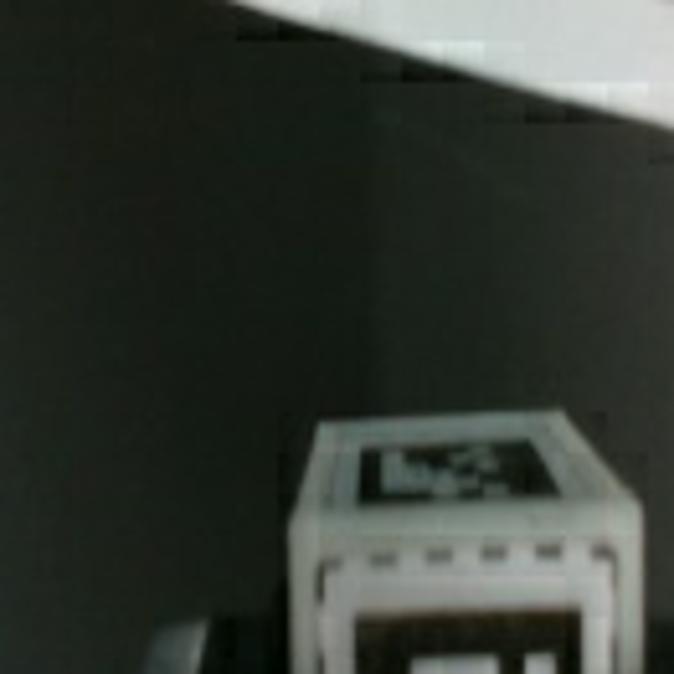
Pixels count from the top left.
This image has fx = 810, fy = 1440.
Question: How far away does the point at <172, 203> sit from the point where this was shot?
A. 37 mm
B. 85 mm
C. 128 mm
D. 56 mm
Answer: C. 128 mm

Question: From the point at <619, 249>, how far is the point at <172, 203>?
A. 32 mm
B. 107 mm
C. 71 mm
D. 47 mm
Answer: C. 71 mm

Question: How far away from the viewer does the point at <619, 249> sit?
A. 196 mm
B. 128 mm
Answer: B. 128 mm

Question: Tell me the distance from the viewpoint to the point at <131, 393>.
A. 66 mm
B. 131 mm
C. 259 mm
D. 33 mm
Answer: B. 131 mm

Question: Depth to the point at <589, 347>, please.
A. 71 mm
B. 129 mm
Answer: B. 129 mm

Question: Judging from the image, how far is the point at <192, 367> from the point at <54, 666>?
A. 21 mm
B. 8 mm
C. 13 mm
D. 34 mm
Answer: D. 34 mm

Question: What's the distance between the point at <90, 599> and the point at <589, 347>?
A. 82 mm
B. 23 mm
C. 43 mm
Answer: A. 82 mm

